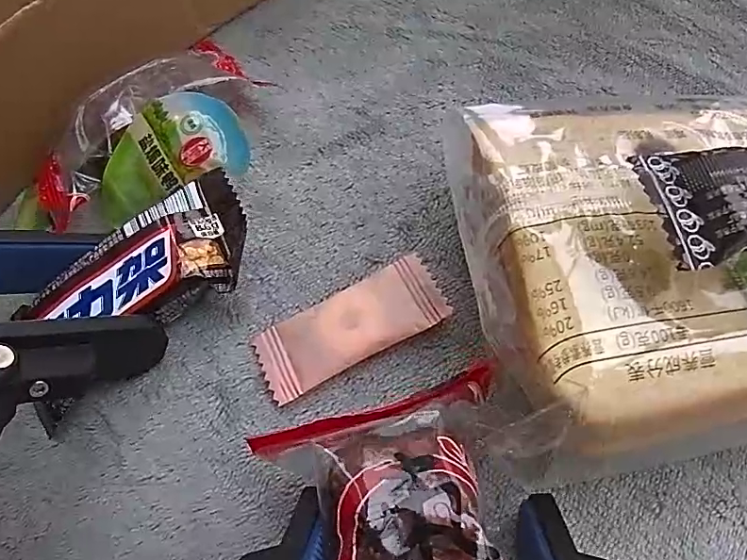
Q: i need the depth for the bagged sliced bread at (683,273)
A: Roughly 10.0 centimetres.
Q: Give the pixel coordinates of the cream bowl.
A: I don't see any cream bowl in this image.
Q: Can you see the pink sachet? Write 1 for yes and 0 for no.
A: 1
